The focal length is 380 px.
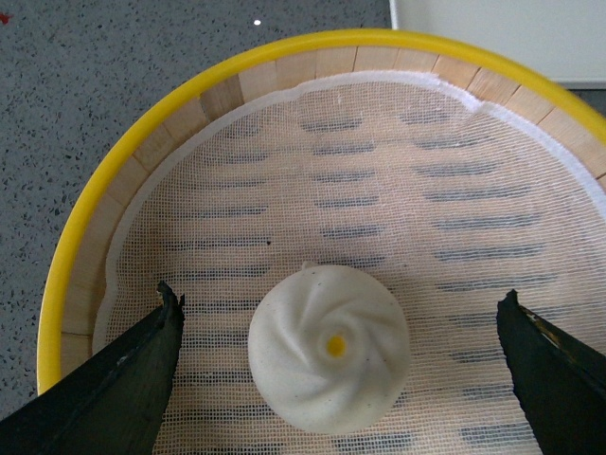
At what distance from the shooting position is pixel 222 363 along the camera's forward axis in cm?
14.3

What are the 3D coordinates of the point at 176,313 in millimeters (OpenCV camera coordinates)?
(-31, 20, 94)

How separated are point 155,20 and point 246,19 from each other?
0.057 metres

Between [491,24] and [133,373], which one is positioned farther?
[491,24]

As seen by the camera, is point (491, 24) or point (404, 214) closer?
point (404, 214)

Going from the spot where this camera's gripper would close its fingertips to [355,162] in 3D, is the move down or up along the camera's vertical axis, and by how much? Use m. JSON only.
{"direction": "up", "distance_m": 0.053}

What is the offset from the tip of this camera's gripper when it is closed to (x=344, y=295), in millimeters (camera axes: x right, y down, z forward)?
(4, -2, 19)

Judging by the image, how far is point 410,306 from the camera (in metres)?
0.152

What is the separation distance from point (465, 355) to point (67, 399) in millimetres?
134

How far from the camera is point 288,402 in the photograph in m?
0.113

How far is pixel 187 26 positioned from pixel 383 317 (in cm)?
21.3

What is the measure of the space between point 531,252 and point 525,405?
0.090 metres

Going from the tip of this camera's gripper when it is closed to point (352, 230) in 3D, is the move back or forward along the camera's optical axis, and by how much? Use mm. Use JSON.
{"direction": "forward", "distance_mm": 61}

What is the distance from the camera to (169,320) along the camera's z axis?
0.088 meters

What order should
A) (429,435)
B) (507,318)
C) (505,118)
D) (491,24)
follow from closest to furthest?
(507,318), (429,435), (505,118), (491,24)

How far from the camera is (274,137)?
0.172 metres

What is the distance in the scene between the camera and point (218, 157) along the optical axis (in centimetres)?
16.6

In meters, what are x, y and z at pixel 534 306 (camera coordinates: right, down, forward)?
(0.095, 0.030, 0.153)

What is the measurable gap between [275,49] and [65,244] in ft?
0.342

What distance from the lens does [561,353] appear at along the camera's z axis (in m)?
0.077

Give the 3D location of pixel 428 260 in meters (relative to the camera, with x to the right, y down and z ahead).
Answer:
(0.053, 0.011, 0.159)

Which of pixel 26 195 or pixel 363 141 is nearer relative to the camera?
pixel 363 141

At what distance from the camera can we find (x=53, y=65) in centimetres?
22.4

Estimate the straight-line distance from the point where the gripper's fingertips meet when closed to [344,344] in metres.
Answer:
0.016

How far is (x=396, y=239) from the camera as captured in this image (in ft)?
0.530

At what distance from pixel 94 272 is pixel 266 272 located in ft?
0.209

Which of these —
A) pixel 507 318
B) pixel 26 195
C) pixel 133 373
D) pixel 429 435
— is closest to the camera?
pixel 133 373
